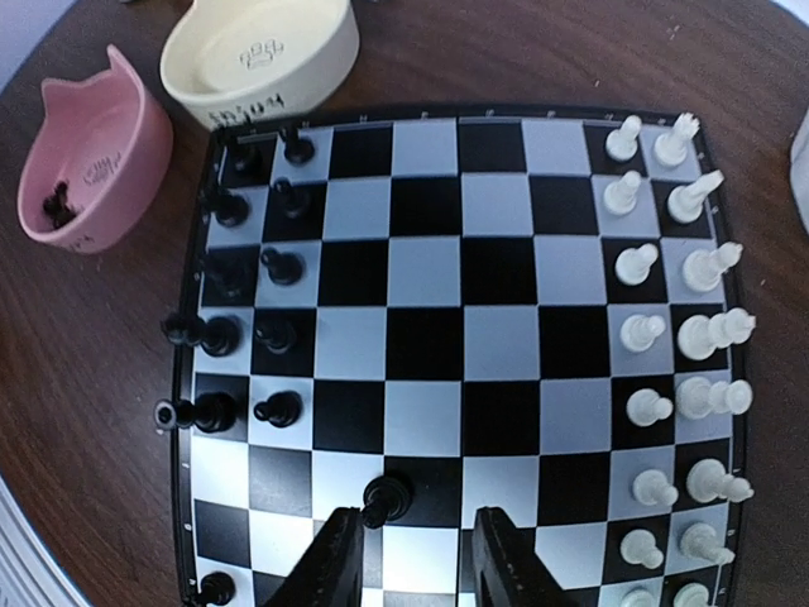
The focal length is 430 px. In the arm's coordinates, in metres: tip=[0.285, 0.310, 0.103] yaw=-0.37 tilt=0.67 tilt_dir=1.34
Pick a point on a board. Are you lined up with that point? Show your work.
Board: pixel (459, 363)
Where the gripper would land if it went straight down: (439, 478)
Gap right in the picture ≈ 0.009 m
Gap up in the picture ≈ 0.048 m
Picture right, in the arm's axes = (cos(yaw), sin(yaw)) = (cos(-0.37), sin(-0.37)) = (0.932, -0.362)
Picture up, in the arm's axes = (-sin(yaw), cos(yaw)) = (0.362, 0.932)
Move = gap right × picture right + gap up × picture up = 0.009 × (0.932, -0.362) + 0.048 × (0.362, 0.932) = (0.026, 0.041) m
New position = tip + move = (0.285, 0.310) + (0.026, 0.041) = (0.311, 0.351) m
Distance to move = √(0.026² + 0.041²) = 0.049 m
Lined up (within 0.02 m)? 0.049 ≥ 0.02, so no
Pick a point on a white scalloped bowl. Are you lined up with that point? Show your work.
White scalloped bowl: pixel (243, 60)
Where the gripper would land if it went straight down: (439, 478)
Gap right in the picture ≈ -0.118 m
Gap up in the picture ≈ 0.246 m
Picture right, in the arm's axes = (cos(yaw), sin(yaw)) = (cos(-0.37), sin(-0.37)) = (0.932, -0.362)
Picture up, in the arm's axes = (-sin(yaw), cos(yaw)) = (0.362, 0.932)
Move = gap right × picture right + gap up × picture up = -0.118 × (0.932, -0.362) + 0.246 × (0.362, 0.932) = (-0.021, 0.272) m
New position = tip + move = (0.285, 0.310) + (-0.021, 0.272) = (0.264, 0.582) m
Distance to move = √((-0.021)² + 0.272²) = 0.273 m
Lined up (within 0.02 m)? 0.273 ≥ 0.02, so no
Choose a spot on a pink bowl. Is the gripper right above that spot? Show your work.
Pink bowl: pixel (105, 138)
Where the gripper would land if it went straight down: (439, 478)
Gap right in the picture ≈ -0.231 m
Gap up in the picture ≈ 0.209 m
Picture right, in the arm's axes = (cos(yaw), sin(yaw)) = (cos(-0.37), sin(-0.37)) = (0.932, -0.362)
Picture up, in the arm's axes = (-sin(yaw), cos(yaw)) = (0.362, 0.932)
Move = gap right × picture right + gap up × picture up = -0.231 × (0.932, -0.362) + 0.209 × (0.362, 0.932) = (-0.140, 0.278) m
New position = tip + move = (0.285, 0.310) + (-0.140, 0.278) = (0.145, 0.588) m
Distance to move = √((-0.140)² + 0.278²) = 0.311 m
Lined up (within 0.02 m)? 0.311 ≥ 0.02, so no
